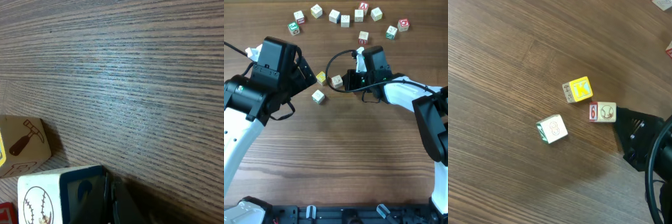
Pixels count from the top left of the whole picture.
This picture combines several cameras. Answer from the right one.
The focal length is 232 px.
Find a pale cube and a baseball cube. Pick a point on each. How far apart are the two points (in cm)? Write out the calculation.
Pale cube: pixel (553, 128), depth: about 30.7 cm
Baseball cube: pixel (603, 112), depth: about 33.3 cm
Difference in the image plane: about 7.5 cm
Depth difference = 33.3 - 30.7 = 2.6 cm
Straight-line distance = sqrt(difference in the image plane^2 + depth difference^2) = sqrt(7.5^2 + 2.6^2) = 7.9 cm
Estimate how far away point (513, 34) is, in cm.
32.7
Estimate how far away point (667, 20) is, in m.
0.411
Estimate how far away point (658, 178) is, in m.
0.391
